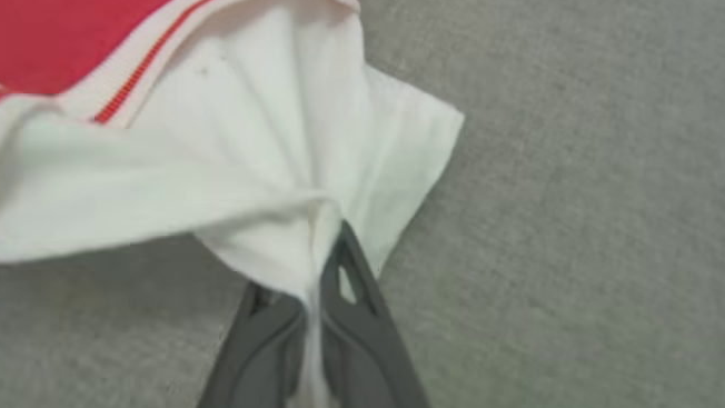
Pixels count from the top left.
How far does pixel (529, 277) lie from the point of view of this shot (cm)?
The distance between the lens and pixel (529, 277) is 15.0 cm.
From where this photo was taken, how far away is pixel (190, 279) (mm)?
The z-distance from the camera to pixel (190, 279) is 130 mm.
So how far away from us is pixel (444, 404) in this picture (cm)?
Measured from the camera, pixel (444, 404) is 13.3 cm away.
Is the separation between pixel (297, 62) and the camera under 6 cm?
no
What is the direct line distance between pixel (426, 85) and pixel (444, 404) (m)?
Between pixel (426, 85) and pixel (444, 404), the distance is 0.090 m.
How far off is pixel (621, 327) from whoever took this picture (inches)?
Relative to the camera, pixel (621, 327) sits at a depth of 5.9 in.
